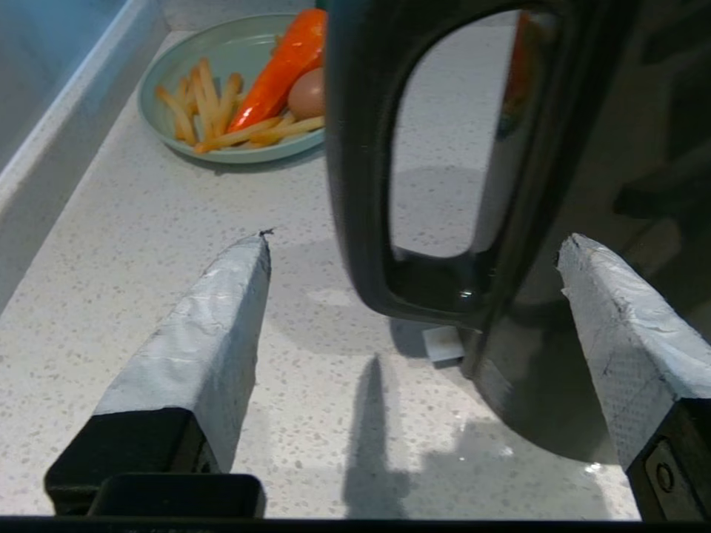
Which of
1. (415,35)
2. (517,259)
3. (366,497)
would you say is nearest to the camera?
(415,35)

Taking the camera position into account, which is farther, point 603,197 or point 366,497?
point 366,497

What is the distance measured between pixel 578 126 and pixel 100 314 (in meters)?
0.30

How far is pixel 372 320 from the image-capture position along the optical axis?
0.959 feet

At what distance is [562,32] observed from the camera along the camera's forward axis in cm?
11.3

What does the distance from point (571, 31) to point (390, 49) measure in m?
0.04

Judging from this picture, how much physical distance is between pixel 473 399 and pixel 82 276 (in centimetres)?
26.7

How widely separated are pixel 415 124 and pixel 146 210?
0.724 feet

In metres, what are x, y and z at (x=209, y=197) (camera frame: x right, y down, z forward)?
(-0.109, -0.052, 0.367)

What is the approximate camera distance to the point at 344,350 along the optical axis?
0.926 ft

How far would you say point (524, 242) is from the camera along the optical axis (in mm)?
162

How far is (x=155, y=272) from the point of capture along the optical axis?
0.33 m

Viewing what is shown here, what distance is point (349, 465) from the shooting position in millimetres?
243

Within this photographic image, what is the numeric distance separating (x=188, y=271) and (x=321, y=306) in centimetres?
9.6

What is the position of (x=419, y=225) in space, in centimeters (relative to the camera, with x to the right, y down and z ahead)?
(4.5, -2.8, 33.3)

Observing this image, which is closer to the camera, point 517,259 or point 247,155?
point 517,259

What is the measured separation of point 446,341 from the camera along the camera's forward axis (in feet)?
0.87

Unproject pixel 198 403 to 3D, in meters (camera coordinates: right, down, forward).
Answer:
(-0.027, 0.024, 0.084)

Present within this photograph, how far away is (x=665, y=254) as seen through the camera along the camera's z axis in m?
0.13

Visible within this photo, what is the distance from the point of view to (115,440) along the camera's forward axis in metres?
0.08

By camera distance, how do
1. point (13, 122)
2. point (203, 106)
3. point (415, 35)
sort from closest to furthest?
point (415, 35) < point (13, 122) < point (203, 106)

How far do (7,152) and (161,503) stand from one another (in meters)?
0.37

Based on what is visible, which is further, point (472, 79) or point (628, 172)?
point (472, 79)
